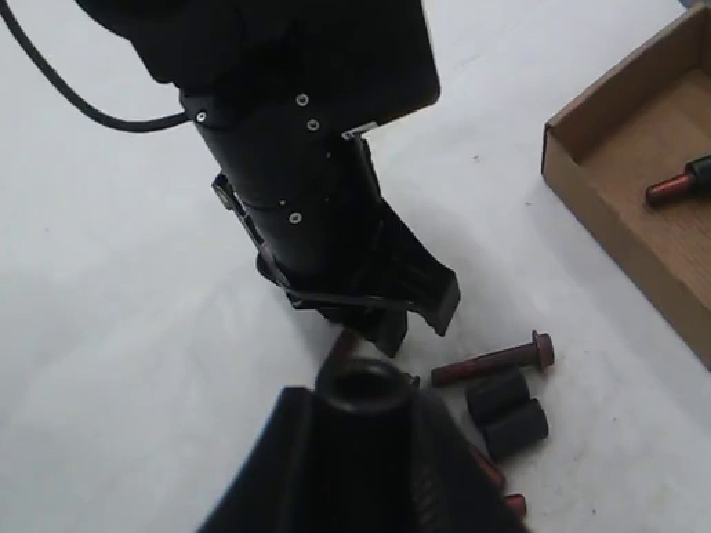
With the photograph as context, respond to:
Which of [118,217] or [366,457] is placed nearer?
[366,457]

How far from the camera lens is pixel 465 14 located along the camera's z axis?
495 mm

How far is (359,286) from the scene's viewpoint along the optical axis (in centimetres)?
32.0

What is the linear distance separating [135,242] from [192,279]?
0.169ft

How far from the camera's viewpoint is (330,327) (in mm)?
410

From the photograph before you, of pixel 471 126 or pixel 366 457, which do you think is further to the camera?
pixel 471 126

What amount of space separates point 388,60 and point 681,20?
0.242 meters

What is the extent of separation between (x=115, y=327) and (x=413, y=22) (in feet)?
0.939

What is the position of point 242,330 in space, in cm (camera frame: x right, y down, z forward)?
(-6.6, 3.7, 41.4)

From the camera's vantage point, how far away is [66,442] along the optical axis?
0.405 meters

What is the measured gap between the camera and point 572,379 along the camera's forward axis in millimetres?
365

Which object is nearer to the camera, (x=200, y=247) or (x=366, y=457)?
(x=366, y=457)

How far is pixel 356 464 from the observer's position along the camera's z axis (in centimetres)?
10.4

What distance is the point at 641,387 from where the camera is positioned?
1.158 ft

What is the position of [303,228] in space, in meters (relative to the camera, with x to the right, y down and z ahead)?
(-0.022, -0.016, 0.296)

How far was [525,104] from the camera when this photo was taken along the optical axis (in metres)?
0.449

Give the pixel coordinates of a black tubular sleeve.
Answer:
[365, 394]

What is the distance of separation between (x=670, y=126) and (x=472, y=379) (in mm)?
200
